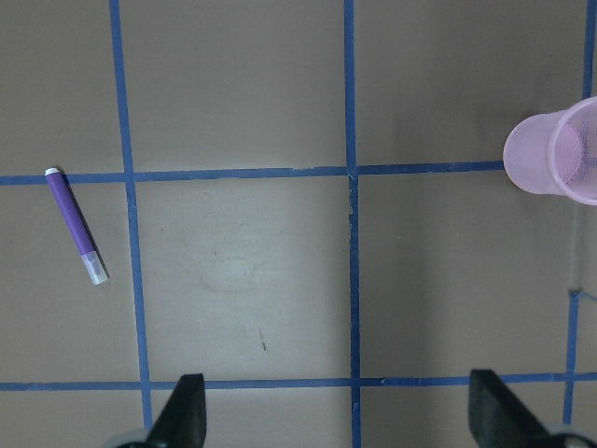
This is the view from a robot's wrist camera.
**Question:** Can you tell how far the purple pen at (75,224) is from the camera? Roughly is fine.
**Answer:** roughly 48 cm

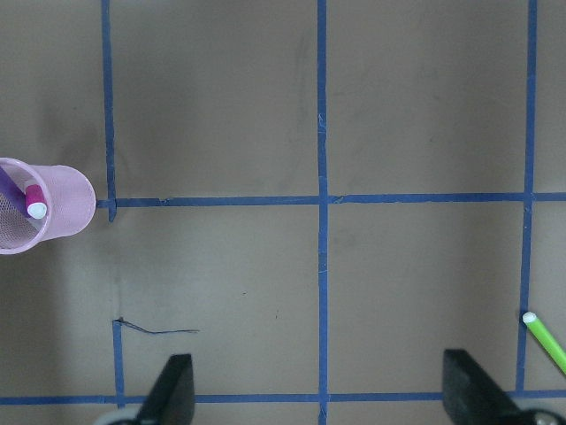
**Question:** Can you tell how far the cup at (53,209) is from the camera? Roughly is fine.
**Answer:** roughly 37 cm

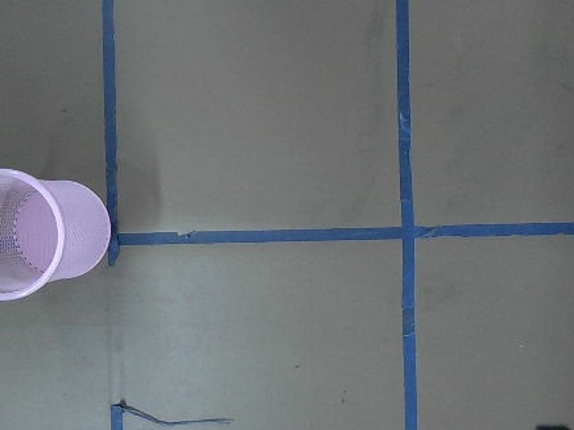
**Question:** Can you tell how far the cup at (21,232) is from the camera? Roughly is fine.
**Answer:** roughly 52 cm

